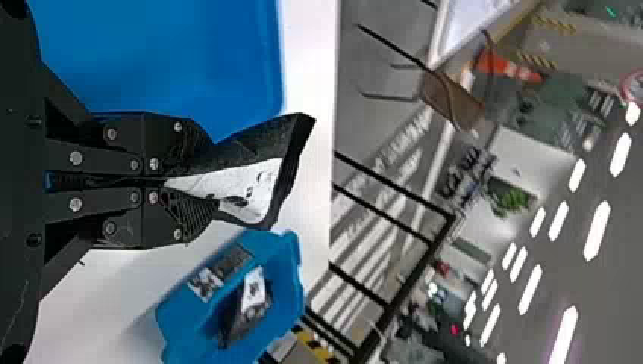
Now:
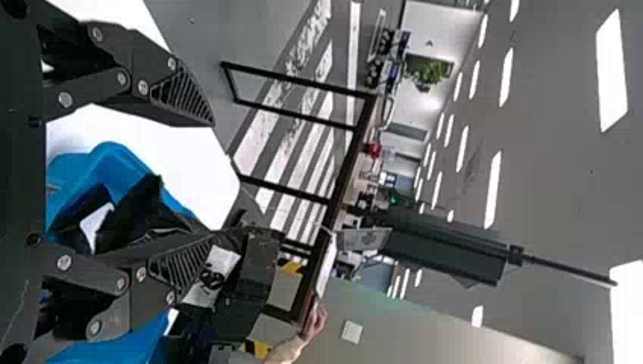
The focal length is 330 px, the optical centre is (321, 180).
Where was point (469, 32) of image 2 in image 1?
[559, 172]
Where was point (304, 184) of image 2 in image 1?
[356, 270]
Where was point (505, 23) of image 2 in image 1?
[603, 176]
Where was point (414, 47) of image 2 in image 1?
[500, 172]
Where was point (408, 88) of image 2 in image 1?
[484, 210]
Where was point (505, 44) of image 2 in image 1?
[598, 196]
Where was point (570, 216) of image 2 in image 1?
out of view
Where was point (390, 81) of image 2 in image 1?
[466, 196]
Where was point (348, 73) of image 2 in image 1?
[427, 179]
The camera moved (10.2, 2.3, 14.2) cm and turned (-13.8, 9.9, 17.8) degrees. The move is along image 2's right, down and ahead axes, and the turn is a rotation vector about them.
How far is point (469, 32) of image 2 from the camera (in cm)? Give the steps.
Match in image 1: (559, 172)
Lens distortion: small
Corrected for the turn = (559, 172) rotated by (13.8, -9.9, -17.8) degrees = (468, 34)
Parallax in y = 34 - 32 = 2 px, too small to triangulate
Depth by eye: about 877.3 cm
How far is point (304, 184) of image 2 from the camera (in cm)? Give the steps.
Match in image 1: (356, 270)
Lens distortion: small
Corrected for the turn = (356, 270) rotated by (13.8, -9.9, -17.8) degrees = (312, 183)
Parallax in x = 312 - 304 = 8 px, too small to triangulate
Depth by eye: about 460.3 cm
